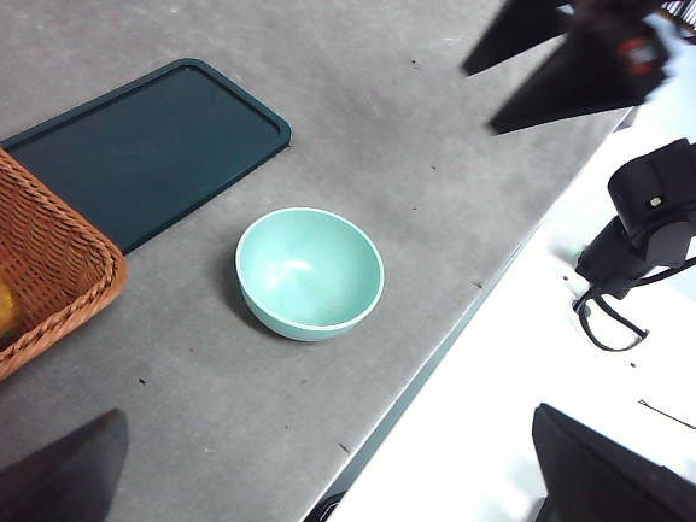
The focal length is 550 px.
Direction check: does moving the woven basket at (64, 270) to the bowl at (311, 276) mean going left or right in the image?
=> Right.
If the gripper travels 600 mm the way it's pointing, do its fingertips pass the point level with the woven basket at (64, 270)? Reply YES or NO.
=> YES.
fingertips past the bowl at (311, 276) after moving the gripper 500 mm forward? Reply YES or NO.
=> YES.
